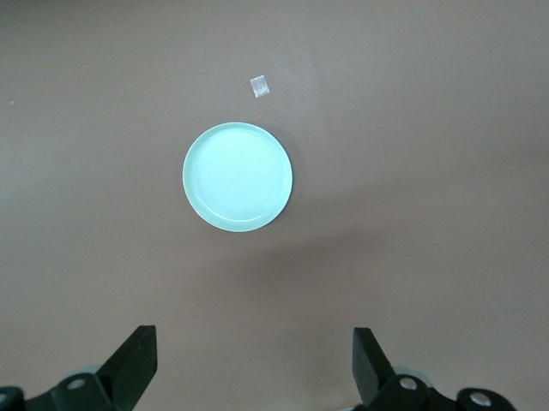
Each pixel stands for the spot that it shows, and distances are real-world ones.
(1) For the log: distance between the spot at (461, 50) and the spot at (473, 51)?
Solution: About 1.9cm
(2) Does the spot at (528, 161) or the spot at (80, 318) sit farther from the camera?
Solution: The spot at (80, 318)
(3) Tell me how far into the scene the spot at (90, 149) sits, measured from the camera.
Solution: About 56.2cm
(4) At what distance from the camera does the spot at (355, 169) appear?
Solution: About 55.0cm
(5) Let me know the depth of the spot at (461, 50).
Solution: About 50.6cm
